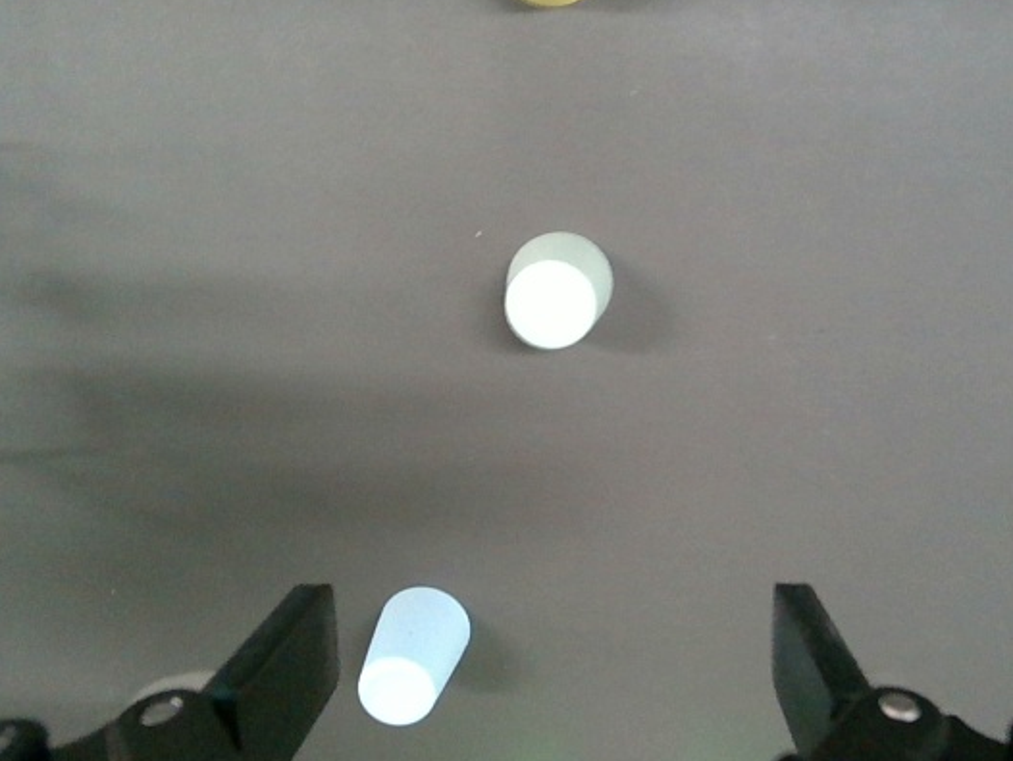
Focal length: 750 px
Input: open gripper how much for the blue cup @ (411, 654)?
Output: Approximately 0.067m
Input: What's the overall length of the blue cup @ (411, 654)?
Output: Approximately 0.105m
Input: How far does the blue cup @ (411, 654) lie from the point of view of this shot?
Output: Approximately 0.542m
